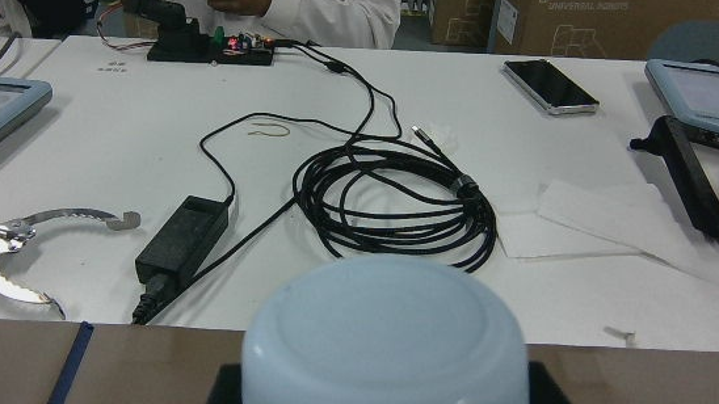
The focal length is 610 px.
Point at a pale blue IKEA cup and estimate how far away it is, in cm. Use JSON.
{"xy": [386, 365], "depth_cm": 11.1}
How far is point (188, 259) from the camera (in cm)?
56.1
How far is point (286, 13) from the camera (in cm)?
119.2
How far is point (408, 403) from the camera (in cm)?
10.3
